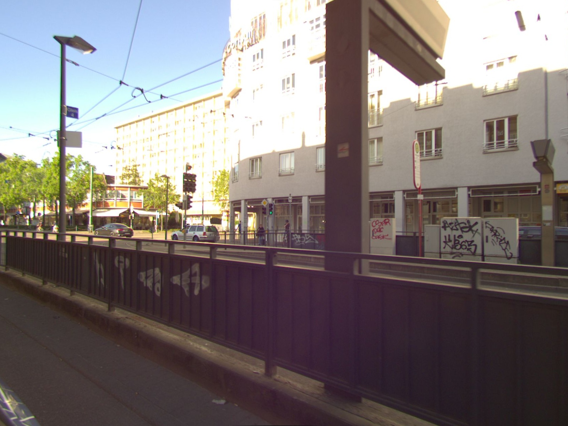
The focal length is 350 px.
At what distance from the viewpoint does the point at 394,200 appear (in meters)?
23.3

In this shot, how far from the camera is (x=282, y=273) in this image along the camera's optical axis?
11388 millimetres

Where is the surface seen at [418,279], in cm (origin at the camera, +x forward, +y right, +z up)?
(990, 373, -180)

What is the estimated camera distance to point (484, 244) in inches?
415

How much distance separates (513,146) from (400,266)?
33.8 feet

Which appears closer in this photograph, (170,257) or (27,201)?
(170,257)

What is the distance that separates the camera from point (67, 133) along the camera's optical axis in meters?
6.43

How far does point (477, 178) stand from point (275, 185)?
13.2 m

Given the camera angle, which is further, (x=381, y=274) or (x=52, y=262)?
(x=381, y=274)

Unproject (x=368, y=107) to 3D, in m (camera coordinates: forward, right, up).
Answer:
(2.30, 0.55, 0.66)

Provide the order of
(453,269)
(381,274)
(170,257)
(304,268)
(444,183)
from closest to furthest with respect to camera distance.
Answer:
(453,269) < (381,274) < (304,268) < (170,257) < (444,183)

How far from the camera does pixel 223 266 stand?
13.1m

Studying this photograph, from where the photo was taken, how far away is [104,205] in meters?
63.5

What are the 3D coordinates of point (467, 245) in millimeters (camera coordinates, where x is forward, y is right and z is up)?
(10771, 5531, -946)

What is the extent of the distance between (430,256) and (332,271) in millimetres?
3134

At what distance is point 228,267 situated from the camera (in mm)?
12952

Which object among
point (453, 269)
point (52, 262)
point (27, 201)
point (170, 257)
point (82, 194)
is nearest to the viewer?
point (52, 262)

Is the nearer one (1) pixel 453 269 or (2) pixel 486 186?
(1) pixel 453 269

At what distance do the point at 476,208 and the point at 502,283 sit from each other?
12628 mm

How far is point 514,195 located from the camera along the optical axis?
19.1 metres

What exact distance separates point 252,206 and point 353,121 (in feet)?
105

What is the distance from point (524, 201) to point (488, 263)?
10484mm

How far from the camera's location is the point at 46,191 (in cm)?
6590
